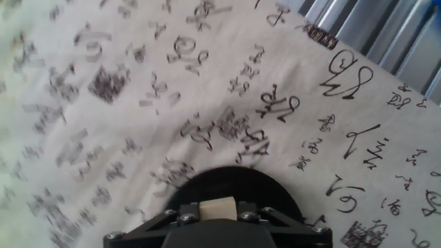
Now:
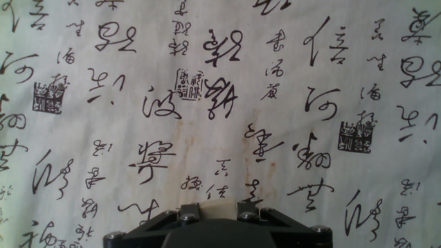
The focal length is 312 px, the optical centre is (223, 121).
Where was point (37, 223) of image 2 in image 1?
out of view
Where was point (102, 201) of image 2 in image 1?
out of view
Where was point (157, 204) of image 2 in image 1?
out of view
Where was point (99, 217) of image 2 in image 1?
out of view
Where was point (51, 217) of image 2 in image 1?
out of view
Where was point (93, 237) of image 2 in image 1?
out of view
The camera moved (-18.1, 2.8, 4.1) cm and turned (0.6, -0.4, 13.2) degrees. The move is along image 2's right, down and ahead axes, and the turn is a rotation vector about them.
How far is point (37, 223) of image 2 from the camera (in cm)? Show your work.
In image 1: out of view, so can't triangulate
Estimated depth ~ 30.4 cm
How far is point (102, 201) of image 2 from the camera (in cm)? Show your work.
In image 1: out of view, so can't triangulate
Estimated depth ~ 30.5 cm
